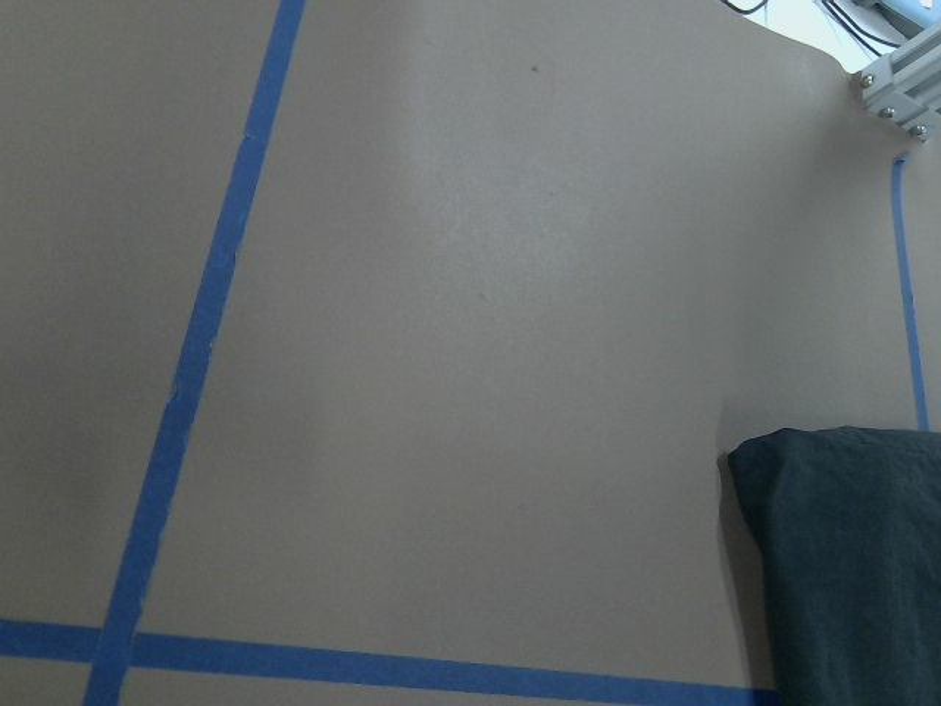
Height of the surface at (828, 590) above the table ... 1.8 centimeters
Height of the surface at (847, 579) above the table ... 1.9 centimeters
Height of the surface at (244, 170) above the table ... 0.0 centimeters
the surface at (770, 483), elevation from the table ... 1.8 centimeters
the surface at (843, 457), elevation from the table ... 2.3 centimeters
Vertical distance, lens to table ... 24.8 centimeters
